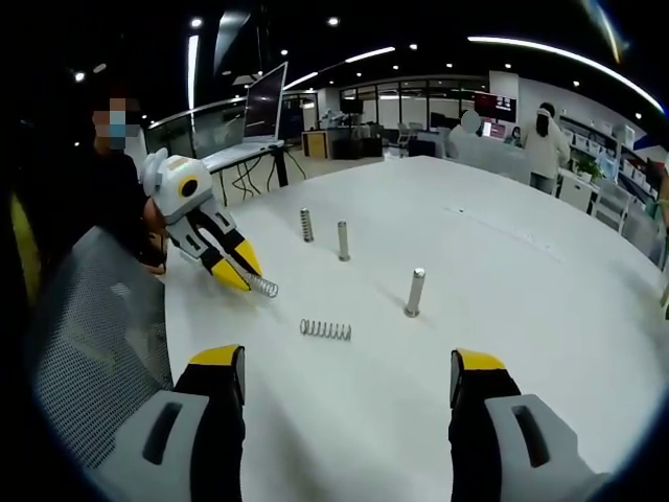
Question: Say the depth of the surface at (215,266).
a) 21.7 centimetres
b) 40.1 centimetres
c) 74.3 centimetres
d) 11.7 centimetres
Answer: a

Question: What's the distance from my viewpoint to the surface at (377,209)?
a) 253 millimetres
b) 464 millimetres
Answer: b

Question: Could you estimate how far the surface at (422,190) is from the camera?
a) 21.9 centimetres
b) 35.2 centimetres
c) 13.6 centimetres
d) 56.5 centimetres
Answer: d

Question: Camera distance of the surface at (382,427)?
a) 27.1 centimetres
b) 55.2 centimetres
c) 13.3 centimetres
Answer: c

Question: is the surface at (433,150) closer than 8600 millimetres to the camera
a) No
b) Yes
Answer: b

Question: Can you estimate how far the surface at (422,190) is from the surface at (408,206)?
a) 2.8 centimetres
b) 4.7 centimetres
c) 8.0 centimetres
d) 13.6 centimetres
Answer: d

